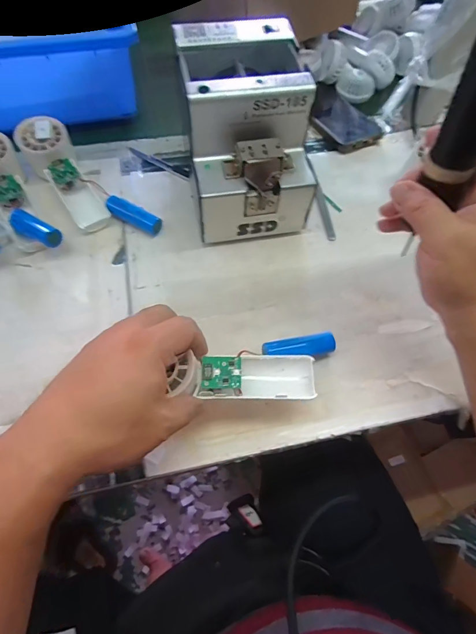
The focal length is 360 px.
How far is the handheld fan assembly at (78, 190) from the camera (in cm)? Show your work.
Edges: (31, 117), (153, 236)
True size ≈ 20.3 cm
Size in pixels = √((153 - 31)² + (236 - 117)²) = 170 px
Distance = focal length × true size / size in pixels = 360 × 20.3 / 170 = 43.0 cm
